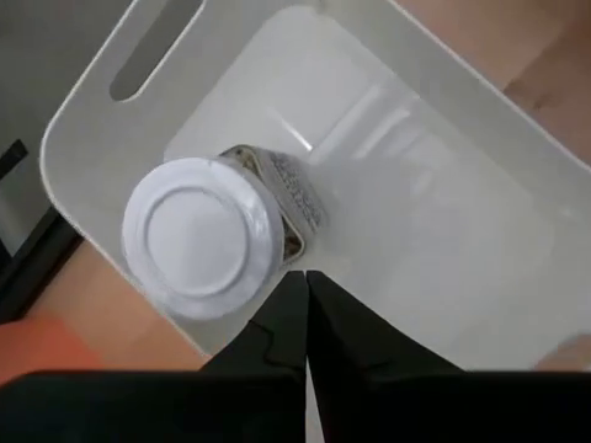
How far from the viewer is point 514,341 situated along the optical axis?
20.0cm

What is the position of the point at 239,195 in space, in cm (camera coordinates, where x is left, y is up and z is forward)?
(1.4, 0.7, 10.1)

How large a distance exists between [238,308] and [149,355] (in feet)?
0.53

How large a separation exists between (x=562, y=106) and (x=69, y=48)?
49.35 inches

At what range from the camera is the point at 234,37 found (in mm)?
185

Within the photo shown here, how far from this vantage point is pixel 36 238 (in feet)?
0.72

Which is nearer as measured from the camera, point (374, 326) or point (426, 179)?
point (374, 326)

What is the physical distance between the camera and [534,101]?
7.36 inches

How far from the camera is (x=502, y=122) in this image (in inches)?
6.73

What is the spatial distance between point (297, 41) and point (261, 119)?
0.04 m

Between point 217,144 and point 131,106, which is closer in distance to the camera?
point 131,106

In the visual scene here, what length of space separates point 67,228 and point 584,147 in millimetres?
263

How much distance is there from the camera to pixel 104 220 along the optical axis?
15.4 centimetres

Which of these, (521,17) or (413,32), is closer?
(413,32)

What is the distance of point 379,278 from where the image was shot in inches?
8.08

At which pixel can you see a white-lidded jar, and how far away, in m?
[197, 236], 0.103 m

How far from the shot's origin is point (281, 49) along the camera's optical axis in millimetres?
199

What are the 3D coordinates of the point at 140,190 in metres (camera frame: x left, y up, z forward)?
(0.041, 0.008, 0.102)

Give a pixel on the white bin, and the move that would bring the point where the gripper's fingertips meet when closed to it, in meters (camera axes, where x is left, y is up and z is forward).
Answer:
(459, 211), offset (-0.076, 0.025, 0.087)
